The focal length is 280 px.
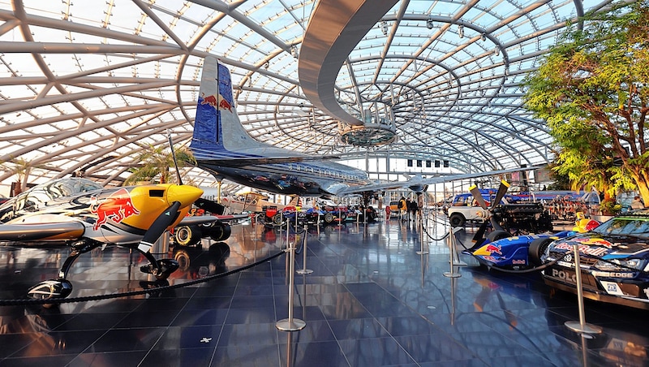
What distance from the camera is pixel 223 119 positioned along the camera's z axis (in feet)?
48.7

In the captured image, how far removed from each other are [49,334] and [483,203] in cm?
1099

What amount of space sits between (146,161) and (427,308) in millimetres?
20235

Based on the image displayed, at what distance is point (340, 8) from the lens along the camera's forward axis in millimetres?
9281

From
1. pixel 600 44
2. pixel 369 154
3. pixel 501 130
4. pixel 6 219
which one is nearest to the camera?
pixel 6 219

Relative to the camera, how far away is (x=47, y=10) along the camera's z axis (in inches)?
528

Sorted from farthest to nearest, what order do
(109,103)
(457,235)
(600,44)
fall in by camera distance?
(109,103) → (457,235) → (600,44)

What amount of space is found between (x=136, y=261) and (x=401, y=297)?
7988 mm

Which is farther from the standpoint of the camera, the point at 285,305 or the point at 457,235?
the point at 457,235

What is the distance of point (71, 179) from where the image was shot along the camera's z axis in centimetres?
699

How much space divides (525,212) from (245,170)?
14.0 m

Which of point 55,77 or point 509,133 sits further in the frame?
point 509,133

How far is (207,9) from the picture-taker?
15445 mm

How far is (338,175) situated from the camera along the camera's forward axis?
75.4 feet

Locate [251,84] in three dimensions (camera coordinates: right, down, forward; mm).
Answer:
(-6972, -9360, 26844)

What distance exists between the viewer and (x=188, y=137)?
3884 centimetres

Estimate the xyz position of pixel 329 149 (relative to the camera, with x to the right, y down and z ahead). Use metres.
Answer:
(1.15, -7.34, 61.62)

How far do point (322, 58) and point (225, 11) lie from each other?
5745mm

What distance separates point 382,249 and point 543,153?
57.2 meters

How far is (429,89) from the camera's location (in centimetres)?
3153

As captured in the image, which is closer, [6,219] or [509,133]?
[6,219]

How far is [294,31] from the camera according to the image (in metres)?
18.9

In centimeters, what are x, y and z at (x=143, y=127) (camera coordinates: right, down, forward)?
(-2031, -632, 3167)
